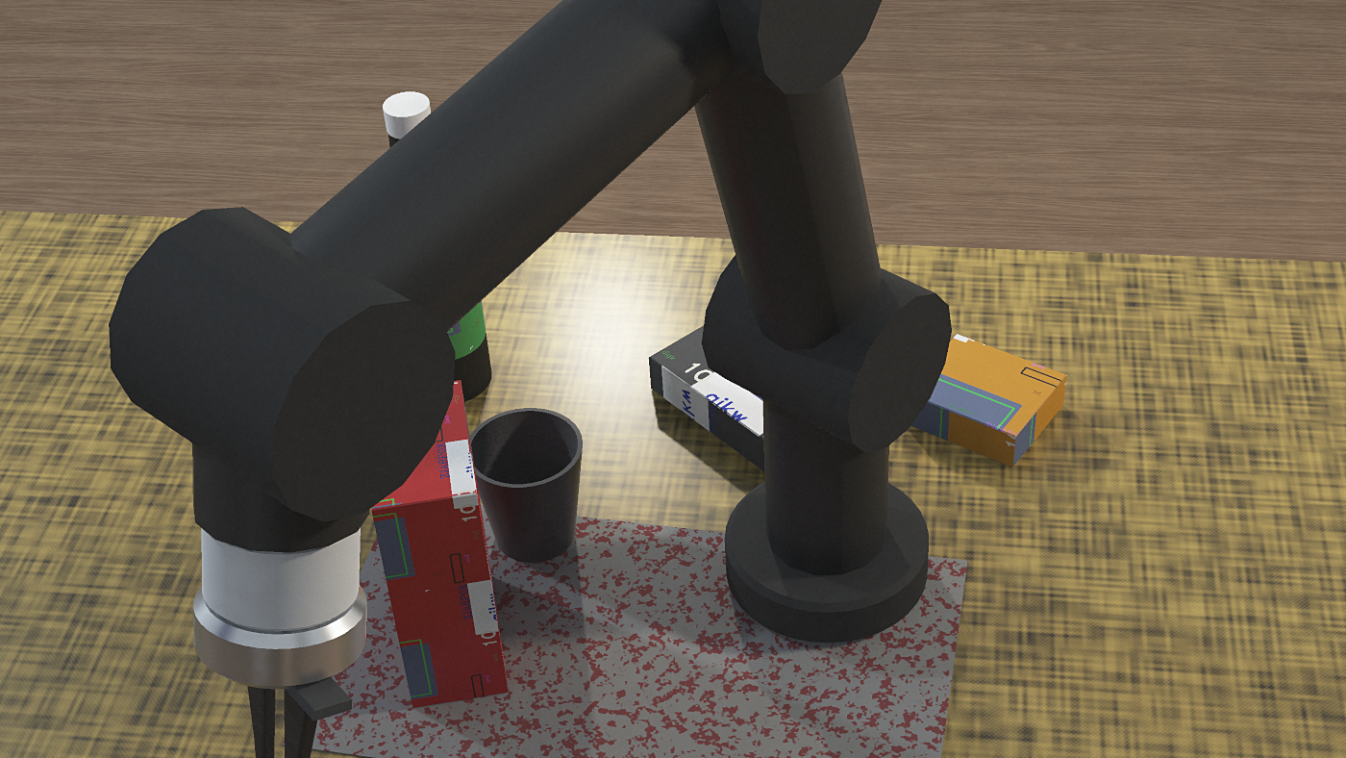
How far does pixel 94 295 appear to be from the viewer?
1.503 m

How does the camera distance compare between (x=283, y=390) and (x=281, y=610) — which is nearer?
(x=283, y=390)

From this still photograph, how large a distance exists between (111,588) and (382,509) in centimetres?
29.2

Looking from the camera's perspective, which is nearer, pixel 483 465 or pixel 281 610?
pixel 281 610

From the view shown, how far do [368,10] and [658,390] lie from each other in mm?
1931

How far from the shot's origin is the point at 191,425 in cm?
78.4

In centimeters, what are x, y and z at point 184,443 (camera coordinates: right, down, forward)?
(-34.2, 4.5, 136.6)

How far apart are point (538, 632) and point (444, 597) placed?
113 mm

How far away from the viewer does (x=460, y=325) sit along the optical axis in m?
1.344

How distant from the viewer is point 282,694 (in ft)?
3.893

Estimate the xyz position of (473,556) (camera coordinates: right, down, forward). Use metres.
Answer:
(-0.112, 0.100, 1.099)

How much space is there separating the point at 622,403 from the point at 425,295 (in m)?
0.581

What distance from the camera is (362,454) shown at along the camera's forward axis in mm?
790

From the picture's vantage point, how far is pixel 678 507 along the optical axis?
1293 millimetres

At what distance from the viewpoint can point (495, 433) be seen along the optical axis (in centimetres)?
125.6

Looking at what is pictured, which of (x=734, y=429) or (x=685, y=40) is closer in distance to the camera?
(x=685, y=40)

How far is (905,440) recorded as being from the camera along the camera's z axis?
4.371 ft
